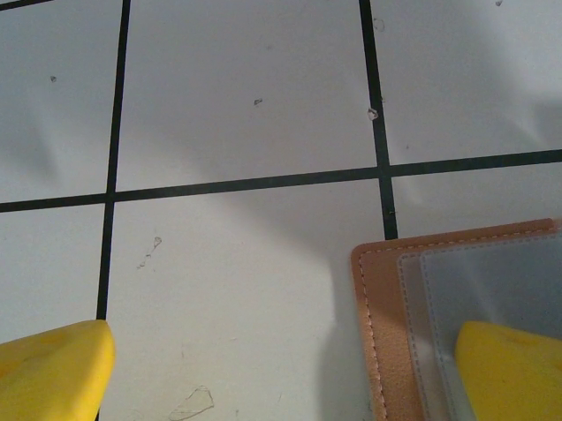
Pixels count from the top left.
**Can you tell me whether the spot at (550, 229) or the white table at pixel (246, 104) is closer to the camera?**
The spot at (550, 229).

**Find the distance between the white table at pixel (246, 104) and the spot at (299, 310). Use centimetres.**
Around 7.6 cm.

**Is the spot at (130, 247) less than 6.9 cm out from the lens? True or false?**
False.

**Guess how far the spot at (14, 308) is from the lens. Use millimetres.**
Around 128 mm.

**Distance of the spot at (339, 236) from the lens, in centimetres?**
Around 11.2 cm.

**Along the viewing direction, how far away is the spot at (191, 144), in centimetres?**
Around 13.0 cm.

